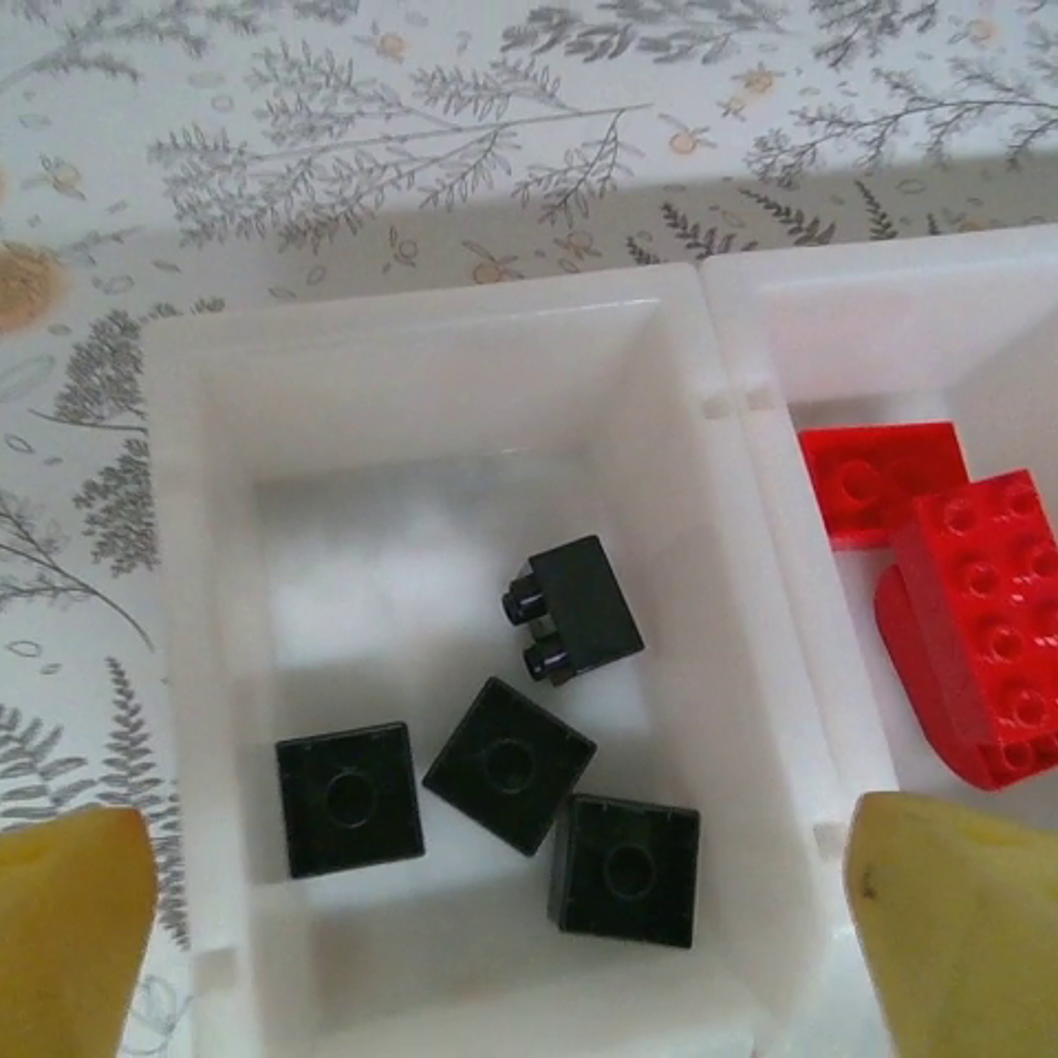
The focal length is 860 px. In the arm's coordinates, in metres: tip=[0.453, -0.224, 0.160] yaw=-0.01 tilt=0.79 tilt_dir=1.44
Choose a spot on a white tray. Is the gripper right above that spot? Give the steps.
White tray: pixel (366, 461)
Where the gripper would land: (434, 834)
Offset right in the picture ≈ -0.020 m
Offset up in the picture ≈ 0.099 m
Picture right, in the arm's axes = (cos(yaw), sin(yaw)) = (cos(-0.01), sin(-0.01)) = (1.000, -0.010)
Picture up, in the arm's axes = (-sin(yaw), cos(yaw)) = (0.010, 1.000)
Move = offset right · picture right + offset up · picture up = -0.020 · (1.000, -0.010) + 0.099 · (0.010, 1.000) = (-0.019, 0.099) m
New position = tip + move = (0.453, -0.224) + (-0.019, 0.099) = (0.434, -0.125) m
Distance to move = √((-0.019)² + 0.099²) = 0.101 m
Lined up (within 0.02 m)? 0.101 ≥ 0.02, so no
